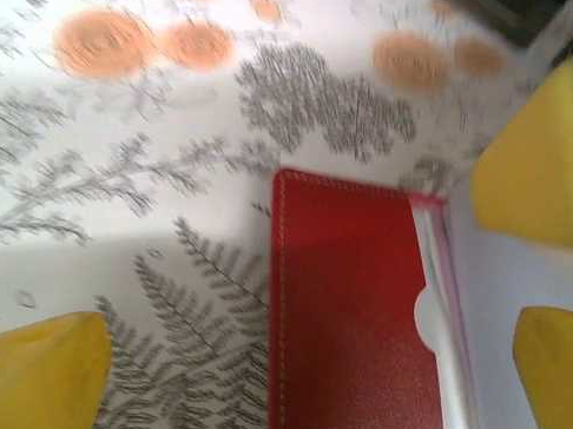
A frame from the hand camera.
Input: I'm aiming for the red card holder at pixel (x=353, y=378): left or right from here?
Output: Going by the photo, right.
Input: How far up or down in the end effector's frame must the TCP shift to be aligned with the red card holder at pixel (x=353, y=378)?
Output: It's 5.5 cm down in the gripper's frame.
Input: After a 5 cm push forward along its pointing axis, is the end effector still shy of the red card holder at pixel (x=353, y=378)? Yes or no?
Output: no
